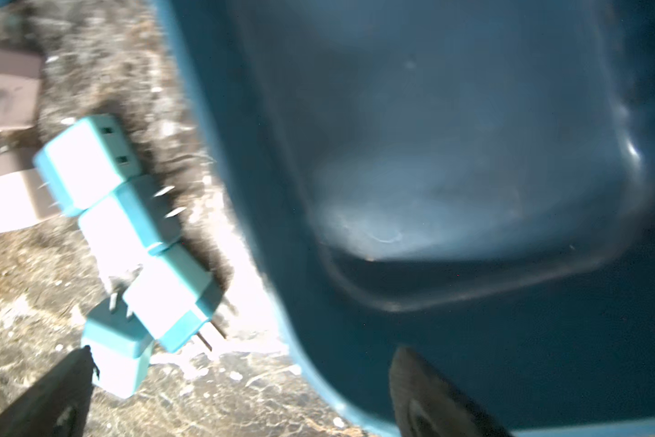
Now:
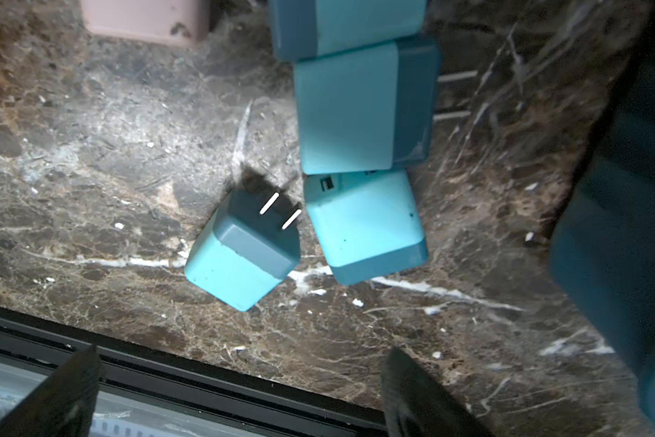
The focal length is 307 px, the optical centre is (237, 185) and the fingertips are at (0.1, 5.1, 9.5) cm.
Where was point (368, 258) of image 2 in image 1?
[174, 323]
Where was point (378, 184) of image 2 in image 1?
[151, 265]
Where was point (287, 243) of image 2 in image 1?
[129, 328]
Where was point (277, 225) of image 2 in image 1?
[124, 316]
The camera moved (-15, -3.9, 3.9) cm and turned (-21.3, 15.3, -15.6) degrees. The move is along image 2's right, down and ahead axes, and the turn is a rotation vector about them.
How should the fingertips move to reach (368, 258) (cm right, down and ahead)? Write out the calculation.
In image 1: (174, 323)
Lens distortion: small
With the camera's turn undone = (174, 323) rotated by (21.3, -15.3, 15.6) degrees = (69, 175)
Shift in x = 69 - 368 = -299 px
Pixels from centre = 69 - 237 = -168 px
Depth = (focal length × move right - pixels from centre × move ahead) / shift = (307 × (-15) - (-168) × 3.9) / (-299) = (-4605 - (-655.2)) / (-299) = -3949.8 / (-299) = 13.2 cm
Right of the camera ≈ 5.7 cm
Down from the camera ≈ 2.9 cm
Offset = (right, down, depth) - fingertips = (5.7, 2.9, 13.2) - (0.1, 5.1, 9.5) = (5.6, -2.2, 3.7) cm
Between the fingers? no
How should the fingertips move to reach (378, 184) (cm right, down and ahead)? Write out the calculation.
In image 1: (151, 265)
Lens distortion: small
With the camera's turn undone = (151, 265) rotated by (21.3, -15.3, 15.6) degrees = (50, 111)
Shift in x = 50 - 378 = -328 px
Pixels from centre = 50 - 237 = -187 px
Depth = (focal length × move right - pixels from centre × move ahead) / shift = (307 × (-15) - (-187) × 3.9) / (-328) = (-4605 - (-729.3)) / (-328) = -3875.7 / (-328) = 11.8 cm
Right of the camera = (x - centre x) × depth / focal length = (378 - 237) × 11.8 / 307 = 5.4 cm
Down from the camera = (y - centre y) × depth / focal length = (184 - 185) × 11.8 / 307 = 0.0 cm
Offset = (right, down, depth) - fingertips = (5.4, 0.0, 11.8) - (0.1, 5.1, 9.5) = (5.3, -5.1, 2.3) cm
Between the fingers? no
